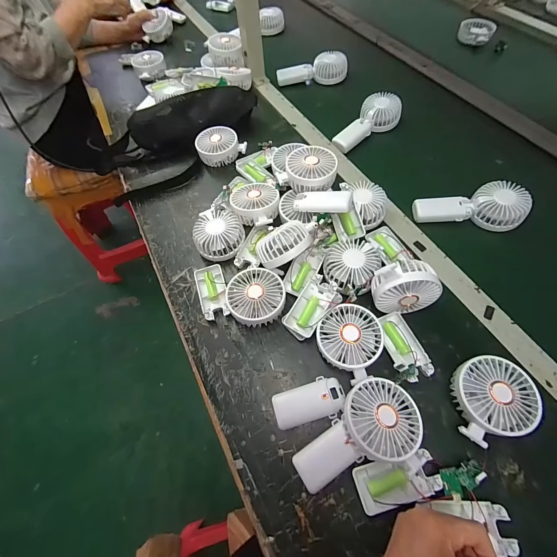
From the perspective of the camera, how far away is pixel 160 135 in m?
0.627

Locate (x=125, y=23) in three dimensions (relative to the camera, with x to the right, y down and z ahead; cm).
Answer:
(-50.5, -84.1, 94.9)

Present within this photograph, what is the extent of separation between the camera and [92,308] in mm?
1327

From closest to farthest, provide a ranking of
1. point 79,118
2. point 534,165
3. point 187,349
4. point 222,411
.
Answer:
point 222,411, point 187,349, point 534,165, point 79,118

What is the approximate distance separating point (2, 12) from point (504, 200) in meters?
1.116

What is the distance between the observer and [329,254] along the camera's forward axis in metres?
0.452

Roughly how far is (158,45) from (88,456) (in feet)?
4.870

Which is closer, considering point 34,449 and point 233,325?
point 233,325

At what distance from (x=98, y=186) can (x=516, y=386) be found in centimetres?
123.4

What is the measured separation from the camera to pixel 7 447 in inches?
43.76

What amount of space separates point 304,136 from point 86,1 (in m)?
0.667

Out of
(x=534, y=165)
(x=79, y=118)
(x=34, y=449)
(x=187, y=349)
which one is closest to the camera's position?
(x=187, y=349)

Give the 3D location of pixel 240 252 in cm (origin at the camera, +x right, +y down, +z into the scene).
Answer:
(-6.7, -4.5, 50.5)

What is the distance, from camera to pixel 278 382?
0.404 m

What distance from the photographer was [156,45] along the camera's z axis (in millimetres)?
964

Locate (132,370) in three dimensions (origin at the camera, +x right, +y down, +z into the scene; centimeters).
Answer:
(-59.5, 37.7, 117.8)

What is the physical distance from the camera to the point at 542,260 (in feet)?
1.899

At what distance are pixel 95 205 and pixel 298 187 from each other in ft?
4.680

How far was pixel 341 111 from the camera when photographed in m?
0.698

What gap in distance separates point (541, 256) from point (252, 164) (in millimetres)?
615

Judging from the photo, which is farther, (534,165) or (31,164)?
(31,164)

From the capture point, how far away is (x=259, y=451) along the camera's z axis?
14.33 inches

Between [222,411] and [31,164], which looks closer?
[222,411]
